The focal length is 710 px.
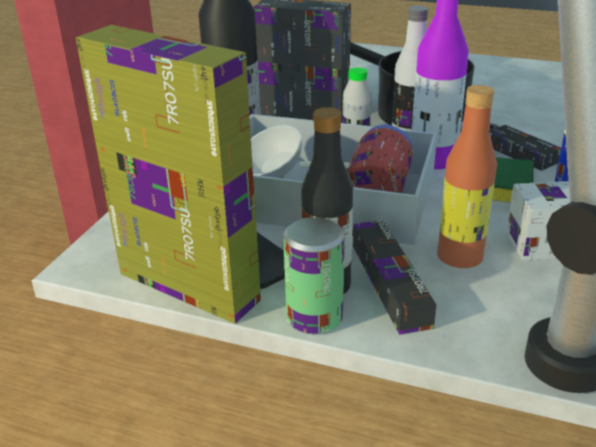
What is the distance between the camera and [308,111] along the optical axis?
4.257 ft

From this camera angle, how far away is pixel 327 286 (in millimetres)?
774

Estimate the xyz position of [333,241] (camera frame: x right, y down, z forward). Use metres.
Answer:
(0.038, 0.019, 0.755)

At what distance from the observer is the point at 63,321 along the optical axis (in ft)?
7.498

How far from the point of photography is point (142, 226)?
2.766 feet

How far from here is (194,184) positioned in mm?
756

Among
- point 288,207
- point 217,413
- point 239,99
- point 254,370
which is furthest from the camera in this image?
point 254,370

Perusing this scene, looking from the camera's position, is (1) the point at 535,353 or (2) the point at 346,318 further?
(2) the point at 346,318

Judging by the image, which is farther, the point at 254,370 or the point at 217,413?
the point at 254,370

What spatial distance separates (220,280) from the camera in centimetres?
80.7

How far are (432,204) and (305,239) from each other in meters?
0.353

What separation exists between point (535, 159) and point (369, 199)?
0.347 meters

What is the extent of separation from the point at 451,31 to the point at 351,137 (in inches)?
8.58

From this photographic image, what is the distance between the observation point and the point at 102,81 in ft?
2.495

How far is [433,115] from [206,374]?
124.3 cm

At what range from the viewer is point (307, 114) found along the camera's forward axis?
1.301m

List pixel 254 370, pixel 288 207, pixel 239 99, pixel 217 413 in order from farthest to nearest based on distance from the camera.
pixel 254 370 → pixel 217 413 → pixel 288 207 → pixel 239 99

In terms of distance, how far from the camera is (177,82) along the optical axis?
2.292ft

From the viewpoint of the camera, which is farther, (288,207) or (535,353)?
(288,207)

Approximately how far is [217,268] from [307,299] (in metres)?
0.108

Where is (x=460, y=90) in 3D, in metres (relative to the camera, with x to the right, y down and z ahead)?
(0.247, -0.202, 1.082)

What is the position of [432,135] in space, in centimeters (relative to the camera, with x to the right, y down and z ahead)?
(20.5, -13.4, 108.3)

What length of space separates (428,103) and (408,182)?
123mm
